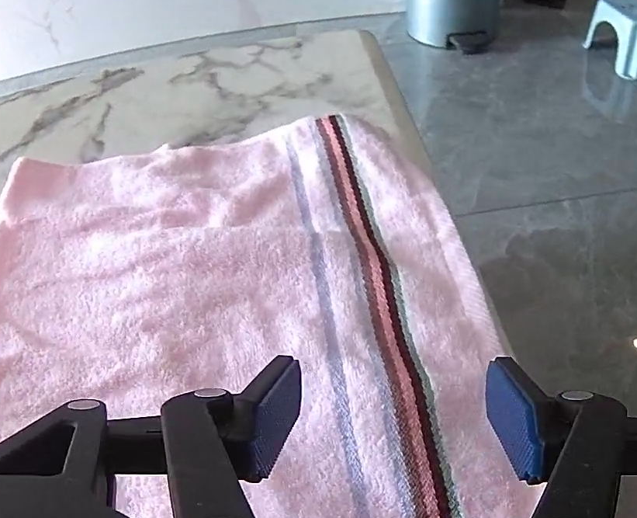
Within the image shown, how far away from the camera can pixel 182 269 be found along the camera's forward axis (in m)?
0.397

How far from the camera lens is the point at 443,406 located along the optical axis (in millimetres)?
322

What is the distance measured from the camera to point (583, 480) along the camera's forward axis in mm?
66

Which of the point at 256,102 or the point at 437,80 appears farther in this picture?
the point at 437,80

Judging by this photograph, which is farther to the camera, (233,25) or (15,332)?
(233,25)

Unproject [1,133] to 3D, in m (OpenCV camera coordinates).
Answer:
(-0.367, -0.136, 0.582)

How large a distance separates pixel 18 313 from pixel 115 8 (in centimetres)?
127.7

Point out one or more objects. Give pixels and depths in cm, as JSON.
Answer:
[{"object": "marble table", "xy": [103, 102], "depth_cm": 59.3}]

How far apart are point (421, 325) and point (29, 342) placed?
0.862 ft

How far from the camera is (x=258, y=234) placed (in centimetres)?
41.5

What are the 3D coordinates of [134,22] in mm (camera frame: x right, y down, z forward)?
(-514, -627, 1431)

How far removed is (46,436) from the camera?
3.28 inches

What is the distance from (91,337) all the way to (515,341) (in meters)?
0.633

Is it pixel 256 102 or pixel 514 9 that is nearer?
pixel 256 102

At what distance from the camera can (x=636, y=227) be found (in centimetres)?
91.8

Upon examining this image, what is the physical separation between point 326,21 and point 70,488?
1.572 metres

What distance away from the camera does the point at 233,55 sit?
0.628 metres

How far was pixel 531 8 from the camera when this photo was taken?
1.499 m
